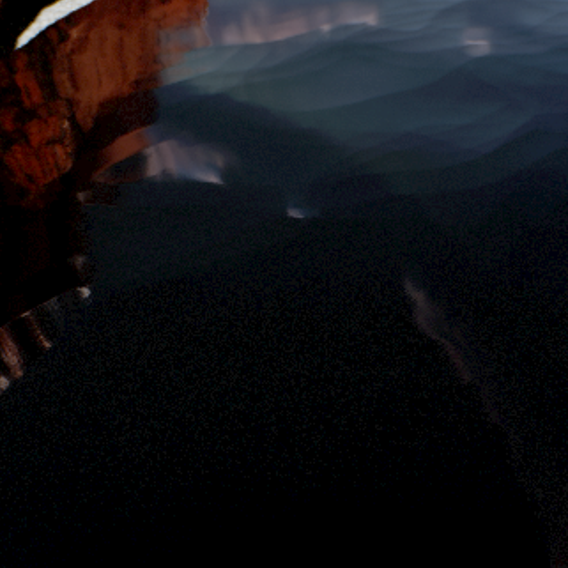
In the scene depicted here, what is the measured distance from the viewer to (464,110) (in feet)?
51.6

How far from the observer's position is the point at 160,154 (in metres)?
15.3

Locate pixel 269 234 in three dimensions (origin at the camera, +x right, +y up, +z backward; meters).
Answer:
(-0.27, 1.07, -12.29)

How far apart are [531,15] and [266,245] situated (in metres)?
16.0

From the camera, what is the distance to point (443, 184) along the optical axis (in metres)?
13.0

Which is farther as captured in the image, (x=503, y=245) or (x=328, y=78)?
(x=328, y=78)

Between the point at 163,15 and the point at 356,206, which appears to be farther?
the point at 163,15

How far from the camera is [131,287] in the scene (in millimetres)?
11417

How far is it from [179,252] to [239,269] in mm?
1491

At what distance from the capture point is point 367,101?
1666cm

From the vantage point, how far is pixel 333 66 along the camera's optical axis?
18.8 meters

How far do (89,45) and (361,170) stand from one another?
45.1 ft

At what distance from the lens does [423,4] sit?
74.3ft

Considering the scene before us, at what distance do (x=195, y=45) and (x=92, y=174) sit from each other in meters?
8.93

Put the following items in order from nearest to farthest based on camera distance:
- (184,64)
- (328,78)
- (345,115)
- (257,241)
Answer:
(257,241) < (345,115) < (328,78) < (184,64)

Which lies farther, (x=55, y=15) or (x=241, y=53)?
(x=55, y=15)

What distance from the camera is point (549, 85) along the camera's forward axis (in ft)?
53.7

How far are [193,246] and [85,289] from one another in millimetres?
2294

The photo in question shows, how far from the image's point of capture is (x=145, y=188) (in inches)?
556

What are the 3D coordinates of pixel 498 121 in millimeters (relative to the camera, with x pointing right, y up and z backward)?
(5832, 4431, -15073)

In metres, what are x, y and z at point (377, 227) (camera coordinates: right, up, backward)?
(2.04, 1.23, -12.09)

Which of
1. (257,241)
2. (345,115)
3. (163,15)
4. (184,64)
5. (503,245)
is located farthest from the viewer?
(163,15)

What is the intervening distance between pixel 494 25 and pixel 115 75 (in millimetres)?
13449
